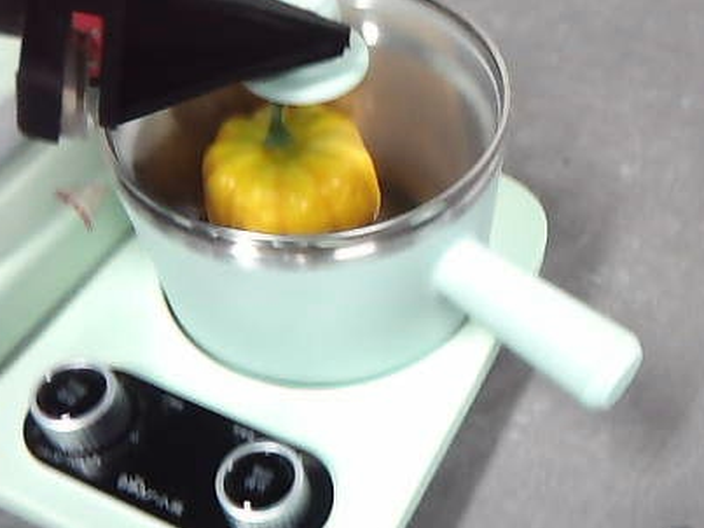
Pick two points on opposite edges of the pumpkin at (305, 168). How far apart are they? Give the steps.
Real size ≈ 7.6 cm
Opposite edges: (201, 168), (374, 168)
Size in the image = 374 − 201 = 173 px
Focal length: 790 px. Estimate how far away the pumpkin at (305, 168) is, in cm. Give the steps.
Depth = focal length × real size ÷ size in the image = 790 × 7.6 ÷ 173 = 34.7 cm
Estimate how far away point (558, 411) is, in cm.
40.5
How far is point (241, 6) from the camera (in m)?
0.257
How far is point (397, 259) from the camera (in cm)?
28.4
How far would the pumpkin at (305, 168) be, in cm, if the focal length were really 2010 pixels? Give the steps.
Depth = focal length × real size ÷ size in the image = 2010 × 7.6 ÷ 173 = 88.3 cm
